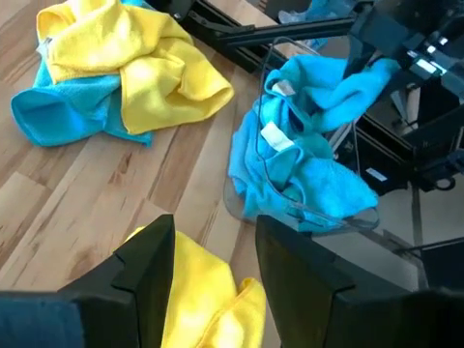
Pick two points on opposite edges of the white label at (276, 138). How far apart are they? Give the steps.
Physical size ≈ 3.7 cm
Edges: (264, 126), (286, 148)
Size in the image = √((286 − 264)² + (148 − 126)²) = 31 px
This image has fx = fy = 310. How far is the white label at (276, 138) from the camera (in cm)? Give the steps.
Distance from the camera = focal length × physical size ÷ size in the image = 310 × 3.7 ÷ 31 = 37.0 cm
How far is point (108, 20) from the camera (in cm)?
39.3
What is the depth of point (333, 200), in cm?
36.7
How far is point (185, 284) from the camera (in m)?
0.32
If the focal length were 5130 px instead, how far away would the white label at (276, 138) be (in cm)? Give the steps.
Distance from the camera = focal length × physical size ÷ size in the image = 5130 × 3.7 ÷ 31 = 612.3 cm
